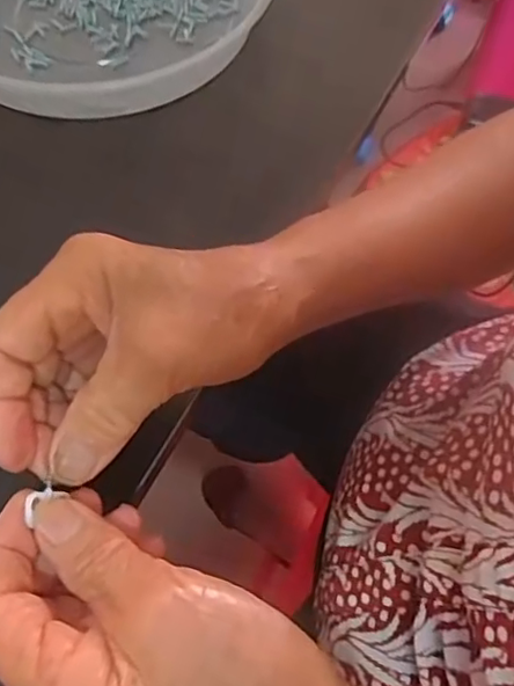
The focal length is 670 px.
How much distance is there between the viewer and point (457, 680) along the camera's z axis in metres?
0.292

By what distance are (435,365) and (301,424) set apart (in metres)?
0.251

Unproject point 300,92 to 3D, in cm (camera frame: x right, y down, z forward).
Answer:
(6.1, -35.9, 95.1)

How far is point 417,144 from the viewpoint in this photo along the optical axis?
81.9 cm

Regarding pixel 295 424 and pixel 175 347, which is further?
pixel 295 424

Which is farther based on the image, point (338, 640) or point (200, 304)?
point (338, 640)

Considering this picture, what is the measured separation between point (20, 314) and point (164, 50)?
0.897 ft

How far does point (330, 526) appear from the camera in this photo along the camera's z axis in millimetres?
404

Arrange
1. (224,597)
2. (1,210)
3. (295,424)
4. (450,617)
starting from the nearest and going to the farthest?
(224,597) → (450,617) → (1,210) → (295,424)

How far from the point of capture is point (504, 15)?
1.129 metres

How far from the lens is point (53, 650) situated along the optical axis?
184mm

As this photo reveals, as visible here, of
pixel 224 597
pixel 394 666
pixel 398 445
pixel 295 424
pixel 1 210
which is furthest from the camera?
pixel 295 424

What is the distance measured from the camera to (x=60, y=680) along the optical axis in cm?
17.9

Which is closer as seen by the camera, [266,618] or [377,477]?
[266,618]

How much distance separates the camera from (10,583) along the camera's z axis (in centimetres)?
20.5

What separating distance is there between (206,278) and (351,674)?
0.747 feet

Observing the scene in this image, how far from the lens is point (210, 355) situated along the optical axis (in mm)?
224

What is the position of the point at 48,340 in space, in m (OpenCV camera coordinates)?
(-0.073, -0.001, 0.230)

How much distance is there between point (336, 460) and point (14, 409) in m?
0.445

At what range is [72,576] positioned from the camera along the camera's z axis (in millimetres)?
215

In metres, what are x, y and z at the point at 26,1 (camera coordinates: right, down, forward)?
(-0.159, -0.234, 0.444)

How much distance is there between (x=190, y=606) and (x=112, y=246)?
119mm
